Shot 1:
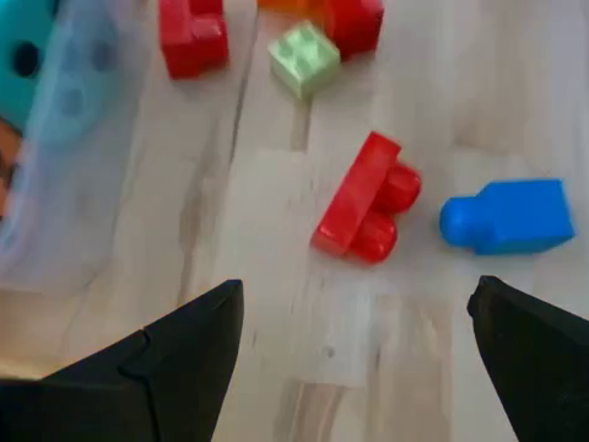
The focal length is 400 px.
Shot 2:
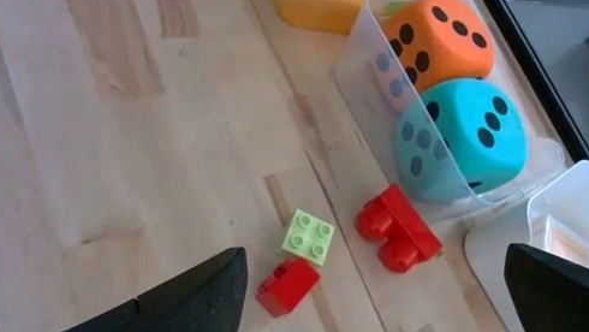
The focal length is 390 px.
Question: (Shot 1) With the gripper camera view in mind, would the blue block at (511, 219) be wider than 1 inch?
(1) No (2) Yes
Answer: (2) Yes

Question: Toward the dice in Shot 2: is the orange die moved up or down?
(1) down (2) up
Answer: (1) down

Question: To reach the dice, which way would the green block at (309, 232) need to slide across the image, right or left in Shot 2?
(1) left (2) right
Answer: (2) right

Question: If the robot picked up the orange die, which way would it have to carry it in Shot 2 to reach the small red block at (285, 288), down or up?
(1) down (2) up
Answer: (1) down

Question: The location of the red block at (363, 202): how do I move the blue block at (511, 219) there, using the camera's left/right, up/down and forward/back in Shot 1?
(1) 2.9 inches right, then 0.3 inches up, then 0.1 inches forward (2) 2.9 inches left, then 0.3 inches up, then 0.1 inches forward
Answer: (2) 2.9 inches left, then 0.3 inches up, then 0.1 inches forward

